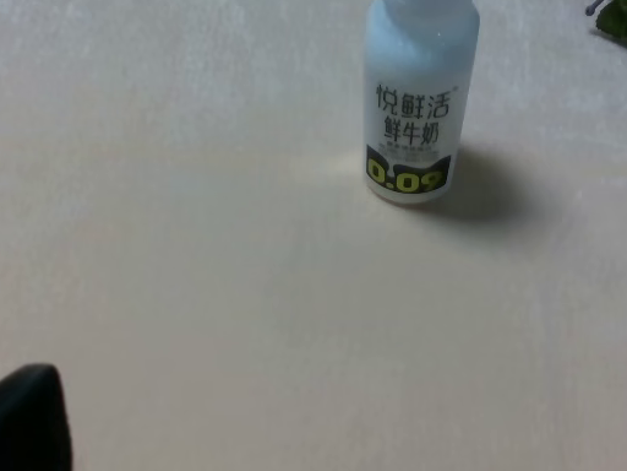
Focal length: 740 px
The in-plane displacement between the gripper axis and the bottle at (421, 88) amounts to 37 mm to the right and 3 mm up.
